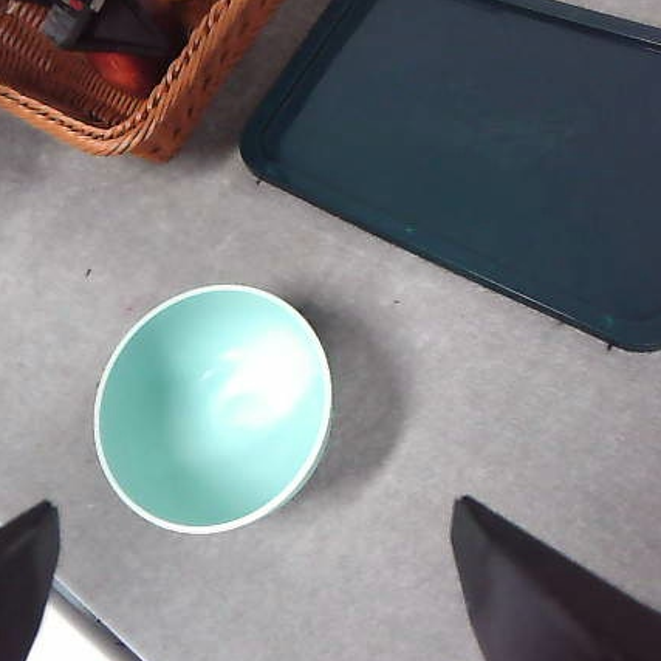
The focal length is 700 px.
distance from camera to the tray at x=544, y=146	37 cm
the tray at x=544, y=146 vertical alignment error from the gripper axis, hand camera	up by 4 cm
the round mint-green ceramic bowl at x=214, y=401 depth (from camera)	38 cm
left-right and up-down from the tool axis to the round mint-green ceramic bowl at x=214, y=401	left by 2 cm, then down by 9 cm
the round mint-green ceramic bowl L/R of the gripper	left
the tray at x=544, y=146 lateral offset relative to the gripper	right by 15 cm
